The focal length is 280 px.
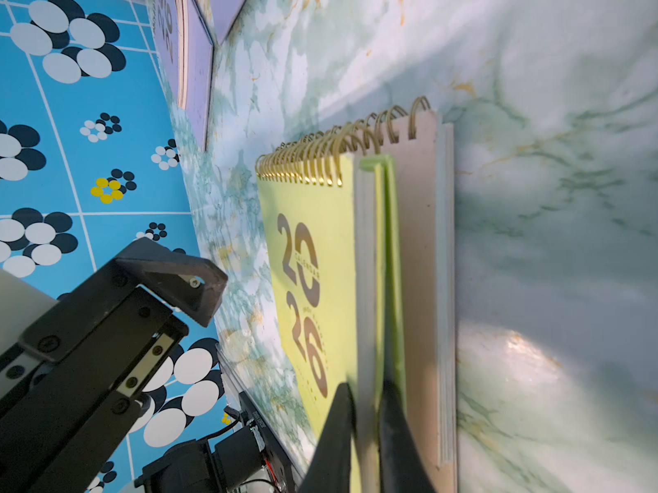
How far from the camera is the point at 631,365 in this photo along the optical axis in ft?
0.222

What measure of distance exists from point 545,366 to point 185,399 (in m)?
0.786

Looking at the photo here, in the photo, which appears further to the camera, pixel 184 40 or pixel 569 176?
pixel 184 40

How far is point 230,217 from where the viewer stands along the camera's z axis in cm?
36.1

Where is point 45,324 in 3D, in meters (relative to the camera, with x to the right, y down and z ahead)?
(-0.144, 0.037, 0.157)

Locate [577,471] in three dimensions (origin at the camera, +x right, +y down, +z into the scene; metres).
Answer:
(0.081, 0.069, 0.084)

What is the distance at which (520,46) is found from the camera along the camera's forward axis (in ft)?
0.249

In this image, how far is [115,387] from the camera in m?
0.177

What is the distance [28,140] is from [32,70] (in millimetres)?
112

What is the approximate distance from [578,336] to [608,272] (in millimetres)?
21

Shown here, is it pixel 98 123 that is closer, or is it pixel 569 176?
pixel 569 176

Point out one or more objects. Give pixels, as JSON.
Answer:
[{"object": "beige calendar", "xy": [420, 256]}]

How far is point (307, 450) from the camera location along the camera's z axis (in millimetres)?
292

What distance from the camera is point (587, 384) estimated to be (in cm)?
7.7

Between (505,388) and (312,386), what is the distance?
0.108 m

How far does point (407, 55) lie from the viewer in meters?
0.108

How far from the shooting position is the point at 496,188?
0.290ft
